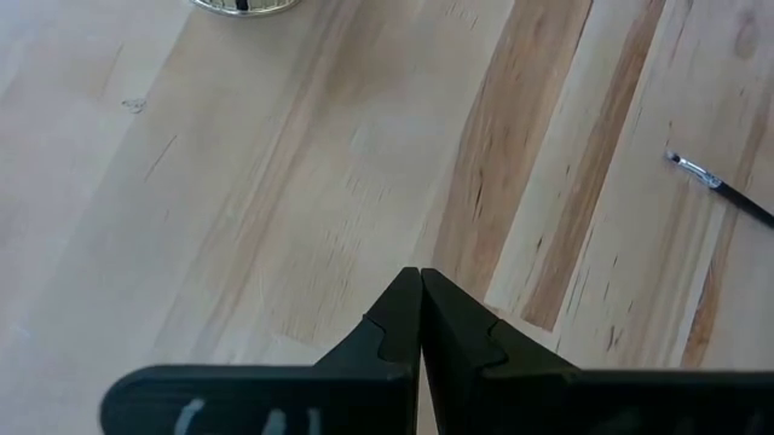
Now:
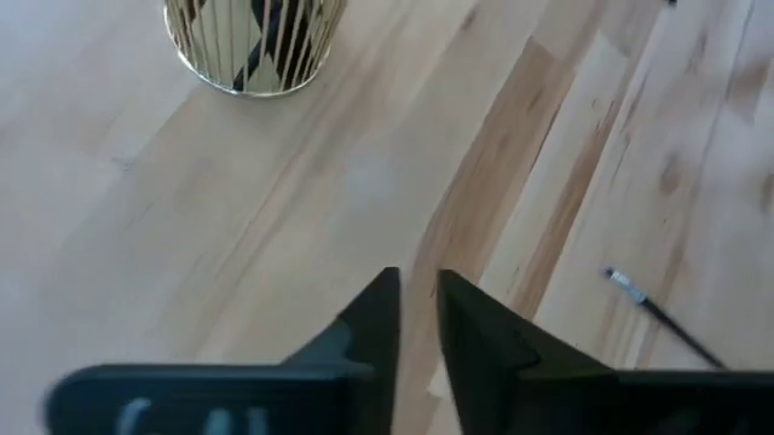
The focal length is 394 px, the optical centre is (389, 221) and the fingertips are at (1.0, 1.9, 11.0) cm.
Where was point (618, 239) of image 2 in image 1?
[685, 118]
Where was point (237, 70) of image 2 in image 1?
out of view
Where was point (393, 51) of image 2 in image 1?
out of view
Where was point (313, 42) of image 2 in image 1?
out of view
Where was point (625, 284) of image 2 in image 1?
[695, 170]
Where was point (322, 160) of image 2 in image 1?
[338, 74]
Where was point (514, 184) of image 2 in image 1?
[556, 72]
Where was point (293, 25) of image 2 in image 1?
out of view
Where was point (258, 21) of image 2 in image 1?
out of view
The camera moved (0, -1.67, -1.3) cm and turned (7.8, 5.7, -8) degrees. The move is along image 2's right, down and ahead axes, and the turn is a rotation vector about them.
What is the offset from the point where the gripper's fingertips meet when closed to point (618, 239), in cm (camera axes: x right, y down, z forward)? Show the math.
In image 1: (685, 118)
Lens distortion: small
Corrected for the turn = (685, 118) rotated by (-7.8, -5.7, 8) degrees = (630, 214)
Shift in y = 214 - 239 = -25 px
Pixels from centre = 214 - 221 = -7 px
Depth = (focal length * move down - pixels from centre * move ahead) / shift = (394 * (-1.67) - (-7) * (-1.3)) / (-25) = (-657.98 - 9.1) / (-25) = -667.08 / (-25) = 26.7 cm
Right of the camera ≈ 15.7 cm
Down from the camera ≈ 1.2 cm
Offset = (right, down, depth) - fingertips = (15.7, 1.2, 26.7) - (1.0, 1.9, 11.0) = (14.7, -0.7, 15.7) cm
Would the fingertips close on that exact spot? no
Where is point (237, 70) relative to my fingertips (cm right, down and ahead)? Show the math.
In image 1: out of view, so can't triangulate
Estimated depth ≈ 17.9 cm
Right of the camera = (x - centre x) * depth / focal length = (237 - 389) * 17.9 / 394 = -6.9 cm
Down from the camera = (y - centre y) * depth / focal length = (70 - 221) * 17.9 / 394 = -6.9 cm
Offset = (right, down, depth) - fingertips = (-6.9, -6.9, 17.9) - (1.0, 1.9, 11.0) = (-7.9, -8.8, 6.9) cm
Would the fingertips close on that exact spot? no
